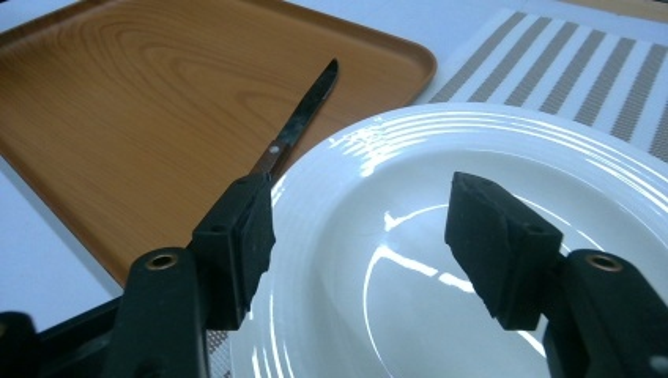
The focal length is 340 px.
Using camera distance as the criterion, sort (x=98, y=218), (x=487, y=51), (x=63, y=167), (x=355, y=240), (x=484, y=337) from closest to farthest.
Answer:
(x=484, y=337)
(x=355, y=240)
(x=98, y=218)
(x=63, y=167)
(x=487, y=51)

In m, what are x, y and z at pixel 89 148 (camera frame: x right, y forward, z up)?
(-0.171, 0.237, 0.028)

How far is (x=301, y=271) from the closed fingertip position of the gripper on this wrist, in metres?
0.05

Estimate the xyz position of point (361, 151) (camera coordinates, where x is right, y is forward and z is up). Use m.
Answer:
(0.015, 0.184, 0.020)

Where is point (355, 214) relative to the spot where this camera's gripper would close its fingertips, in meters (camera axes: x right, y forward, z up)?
(0.002, 0.062, -0.007)

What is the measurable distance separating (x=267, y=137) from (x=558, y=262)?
0.635 feet

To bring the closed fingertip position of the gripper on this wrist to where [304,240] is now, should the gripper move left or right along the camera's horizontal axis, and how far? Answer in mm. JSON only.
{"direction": "left", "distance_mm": 22}

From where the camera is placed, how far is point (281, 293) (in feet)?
0.46

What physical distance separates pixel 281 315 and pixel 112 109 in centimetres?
22.7

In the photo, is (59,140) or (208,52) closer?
(59,140)

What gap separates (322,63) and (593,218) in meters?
0.22

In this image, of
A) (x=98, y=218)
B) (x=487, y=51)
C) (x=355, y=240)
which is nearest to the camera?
(x=355, y=240)

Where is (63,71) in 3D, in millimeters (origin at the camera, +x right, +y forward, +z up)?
(-239, 301, 104)

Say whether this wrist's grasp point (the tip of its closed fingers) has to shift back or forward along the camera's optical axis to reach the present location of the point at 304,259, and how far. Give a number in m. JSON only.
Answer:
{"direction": "forward", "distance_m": 0.039}

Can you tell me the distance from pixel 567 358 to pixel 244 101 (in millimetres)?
245

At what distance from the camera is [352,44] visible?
30.2 cm

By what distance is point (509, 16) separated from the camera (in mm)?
322

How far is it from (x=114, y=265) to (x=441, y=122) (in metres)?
0.20

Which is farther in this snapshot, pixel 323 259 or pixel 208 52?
pixel 208 52

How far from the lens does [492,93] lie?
0.834 ft

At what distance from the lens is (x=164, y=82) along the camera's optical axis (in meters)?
0.28

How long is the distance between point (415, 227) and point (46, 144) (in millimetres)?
261

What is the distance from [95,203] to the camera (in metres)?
0.21

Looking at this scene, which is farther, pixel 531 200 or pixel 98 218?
pixel 98 218

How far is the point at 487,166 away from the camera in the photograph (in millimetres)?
186

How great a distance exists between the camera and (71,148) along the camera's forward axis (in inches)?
9.39

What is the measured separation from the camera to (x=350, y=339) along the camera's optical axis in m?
0.15
